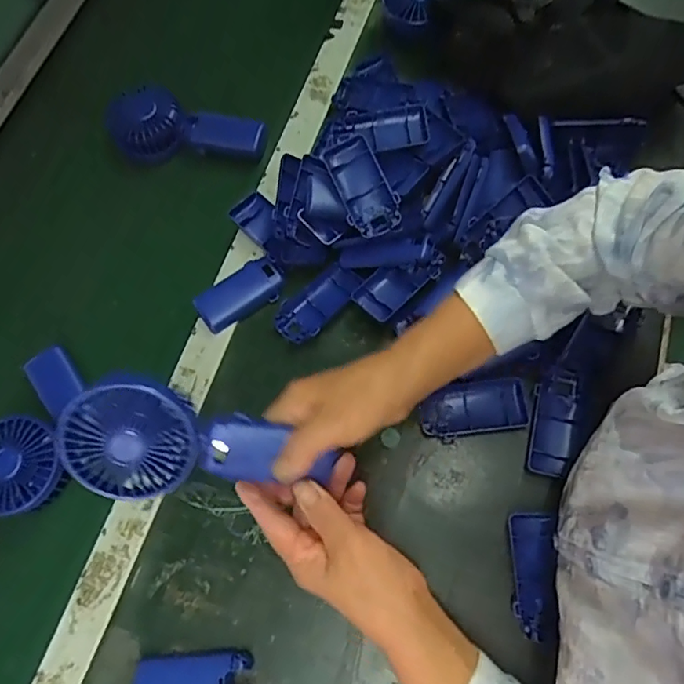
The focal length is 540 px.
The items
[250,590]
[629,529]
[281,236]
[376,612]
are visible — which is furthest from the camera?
[281,236]

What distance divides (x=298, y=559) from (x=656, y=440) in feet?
0.784

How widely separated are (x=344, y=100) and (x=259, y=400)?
338mm

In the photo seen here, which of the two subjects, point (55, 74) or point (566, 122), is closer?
point (566, 122)

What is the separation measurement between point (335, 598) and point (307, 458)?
0.092 m

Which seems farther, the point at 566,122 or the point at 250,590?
the point at 566,122

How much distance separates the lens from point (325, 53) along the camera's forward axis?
608 mm

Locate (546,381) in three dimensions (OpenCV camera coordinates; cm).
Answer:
(18.5, 3.6, 48.5)

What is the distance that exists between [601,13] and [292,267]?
412 millimetres

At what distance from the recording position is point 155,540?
1.556 ft

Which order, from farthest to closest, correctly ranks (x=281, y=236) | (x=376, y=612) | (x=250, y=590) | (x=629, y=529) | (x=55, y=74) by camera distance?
(x=55, y=74), (x=281, y=236), (x=250, y=590), (x=376, y=612), (x=629, y=529)

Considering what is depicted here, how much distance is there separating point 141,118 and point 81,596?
0.479 meters

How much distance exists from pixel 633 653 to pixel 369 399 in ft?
0.671

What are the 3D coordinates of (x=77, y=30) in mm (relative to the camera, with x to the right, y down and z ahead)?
(-329, -387, 667)

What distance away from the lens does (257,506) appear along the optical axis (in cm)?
39.6

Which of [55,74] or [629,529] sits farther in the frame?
[55,74]

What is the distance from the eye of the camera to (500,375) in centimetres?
49.5

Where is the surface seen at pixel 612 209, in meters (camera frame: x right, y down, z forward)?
(0.186, -0.091, 0.369)

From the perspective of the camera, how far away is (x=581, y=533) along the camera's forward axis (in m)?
0.350

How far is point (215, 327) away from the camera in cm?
52.5

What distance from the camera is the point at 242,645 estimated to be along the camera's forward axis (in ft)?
1.448

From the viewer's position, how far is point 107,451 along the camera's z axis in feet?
1.165

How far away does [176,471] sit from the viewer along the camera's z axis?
367 mm
